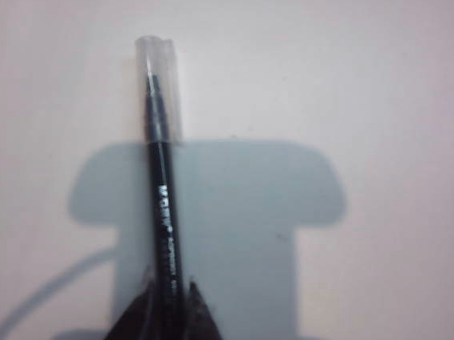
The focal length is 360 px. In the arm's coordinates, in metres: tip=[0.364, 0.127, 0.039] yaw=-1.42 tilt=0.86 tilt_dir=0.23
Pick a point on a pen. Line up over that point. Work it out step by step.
Pen: at (161, 197)
Going straight down, the gripper lands at: (174, 286)
Error right in the picture ≈ -0.005 m
Error up in the picture ≈ 0.025 m
Picture right, in the arm's axes = (cos(yaw), sin(yaw)) = (cos(-1.42), sin(-1.42)) = (0.150, -0.989)
Picture up, in the arm's axes = (-sin(yaw), cos(yaw)) = (0.989, 0.150)
Move = error right × picture right + error up × picture up = -0.005 × (0.150, -0.989) + 0.025 × (0.989, 0.150) = (0.024, 0.009) m
New position = tip + move = (0.364, 0.127) + (0.024, 0.009) = (0.388, 0.136) m
Distance to move = √(0.024² + 0.009²) = 0.026 m
Lined up before the move (within 0.02 m)? 0.026 ≥ 0.02, so no
